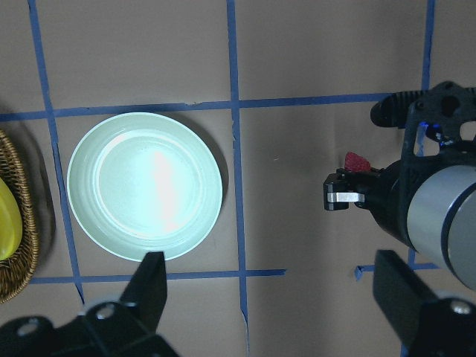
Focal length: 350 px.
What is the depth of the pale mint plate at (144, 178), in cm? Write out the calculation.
Physical size ≈ 19.8 cm
Edges: (67, 189), (221, 182)
Size in the image = √((221 - 67)² + (189 - 182)²) = 154 px
Distance = focal length · physical size / size in the image = 350 · 19.8 / 154 = 45.0 cm
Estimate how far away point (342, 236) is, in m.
0.481
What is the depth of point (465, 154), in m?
0.245
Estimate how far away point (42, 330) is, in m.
0.093
